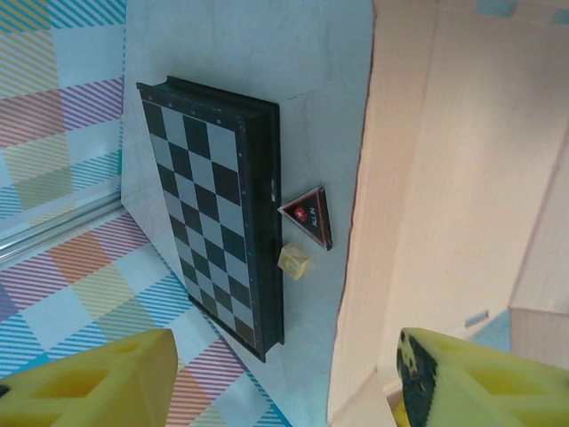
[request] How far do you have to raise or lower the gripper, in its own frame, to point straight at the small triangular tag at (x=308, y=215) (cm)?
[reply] Down 8.0 centimetres
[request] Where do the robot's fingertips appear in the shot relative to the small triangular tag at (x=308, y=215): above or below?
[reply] Below
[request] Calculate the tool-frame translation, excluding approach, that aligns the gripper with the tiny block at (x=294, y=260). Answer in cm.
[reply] Right 1.3 centimetres; down 14.0 centimetres
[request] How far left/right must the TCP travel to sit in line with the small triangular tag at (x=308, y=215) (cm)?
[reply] Right 2.4 centimetres
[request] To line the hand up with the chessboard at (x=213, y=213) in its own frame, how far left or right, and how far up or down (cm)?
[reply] Left 7.9 centimetres; down 10.4 centimetres
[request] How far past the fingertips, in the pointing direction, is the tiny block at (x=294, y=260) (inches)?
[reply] ~9.9 inches
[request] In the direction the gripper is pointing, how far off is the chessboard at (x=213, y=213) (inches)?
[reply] ~11.5 inches
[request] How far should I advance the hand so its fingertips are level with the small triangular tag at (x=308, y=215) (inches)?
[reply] ~9.4 inches
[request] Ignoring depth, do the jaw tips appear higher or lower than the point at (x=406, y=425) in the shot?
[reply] Higher
